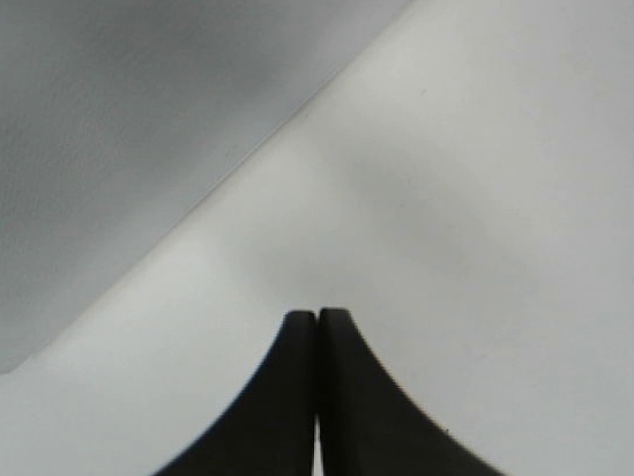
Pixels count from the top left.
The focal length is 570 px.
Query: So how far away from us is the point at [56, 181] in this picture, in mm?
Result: about 223 mm
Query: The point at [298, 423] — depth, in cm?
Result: about 7.8 cm
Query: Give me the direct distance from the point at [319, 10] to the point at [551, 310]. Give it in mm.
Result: about 211 mm
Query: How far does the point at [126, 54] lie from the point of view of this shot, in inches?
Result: about 7.7 in
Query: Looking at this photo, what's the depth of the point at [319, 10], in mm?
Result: about 269 mm
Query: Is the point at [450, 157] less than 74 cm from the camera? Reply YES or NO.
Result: YES
